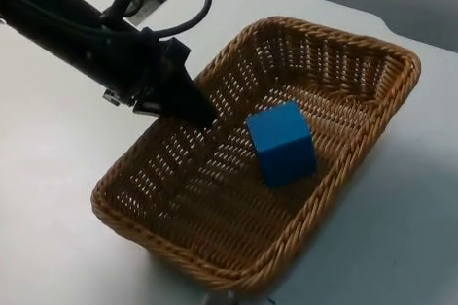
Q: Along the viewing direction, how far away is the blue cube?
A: 54.3 centimetres
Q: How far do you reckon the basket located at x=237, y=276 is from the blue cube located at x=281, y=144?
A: 15.1 centimetres
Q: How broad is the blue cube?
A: 5.3 centimetres
